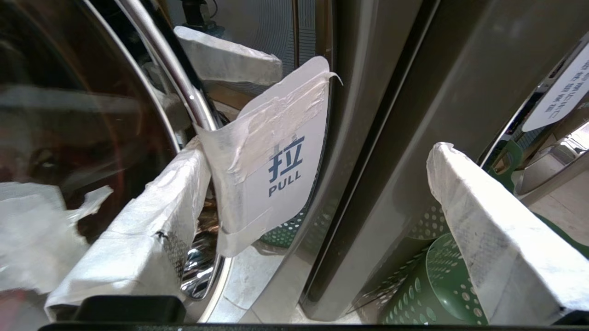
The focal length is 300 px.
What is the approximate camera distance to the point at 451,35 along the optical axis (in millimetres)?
172

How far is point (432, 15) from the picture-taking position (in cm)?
17.1
